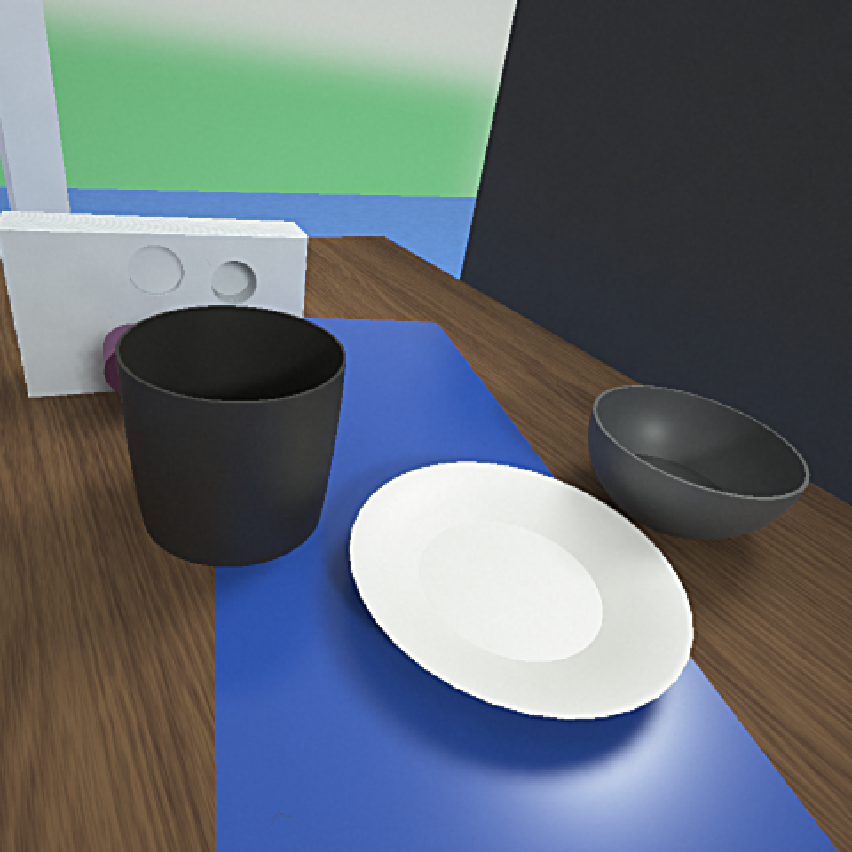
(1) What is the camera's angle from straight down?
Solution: ~59 deg.
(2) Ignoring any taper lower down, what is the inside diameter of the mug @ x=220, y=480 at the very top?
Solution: ~10 centimetres.
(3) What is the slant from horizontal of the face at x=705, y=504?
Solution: ~84 deg.
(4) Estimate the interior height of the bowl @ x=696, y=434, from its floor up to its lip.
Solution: ~4 centimetres.
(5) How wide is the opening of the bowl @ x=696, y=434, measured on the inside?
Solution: ~11 centimetres.
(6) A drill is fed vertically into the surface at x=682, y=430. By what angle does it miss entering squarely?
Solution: ~67 deg.
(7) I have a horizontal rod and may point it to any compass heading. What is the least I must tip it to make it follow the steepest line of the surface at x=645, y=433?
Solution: ~58 deg.
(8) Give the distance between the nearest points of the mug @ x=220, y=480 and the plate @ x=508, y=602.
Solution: ~2 centimetres.
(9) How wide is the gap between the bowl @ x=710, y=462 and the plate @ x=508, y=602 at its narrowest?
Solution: ~1 centimetre.
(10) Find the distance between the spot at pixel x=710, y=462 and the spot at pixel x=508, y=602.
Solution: ~20 centimetres.
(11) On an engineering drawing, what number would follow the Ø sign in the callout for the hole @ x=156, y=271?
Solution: ~3 centimetres.
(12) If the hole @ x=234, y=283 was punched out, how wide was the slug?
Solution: ~3 centimetres.
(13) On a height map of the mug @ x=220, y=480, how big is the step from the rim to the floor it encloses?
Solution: ~8 centimetres.
